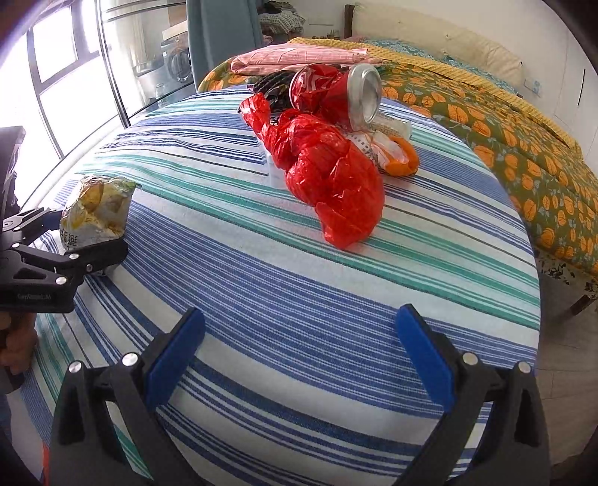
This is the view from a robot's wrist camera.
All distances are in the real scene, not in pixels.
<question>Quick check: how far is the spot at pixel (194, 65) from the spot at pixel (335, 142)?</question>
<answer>183.2 centimeters</answer>
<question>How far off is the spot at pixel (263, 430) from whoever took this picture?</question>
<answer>7.7 centimeters</answer>
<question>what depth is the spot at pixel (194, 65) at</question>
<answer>115.8 centimeters</answer>
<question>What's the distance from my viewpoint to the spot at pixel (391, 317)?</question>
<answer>10.9 centimeters</answer>
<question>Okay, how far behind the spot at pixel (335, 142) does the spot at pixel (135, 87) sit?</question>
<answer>166.8 centimeters</answer>
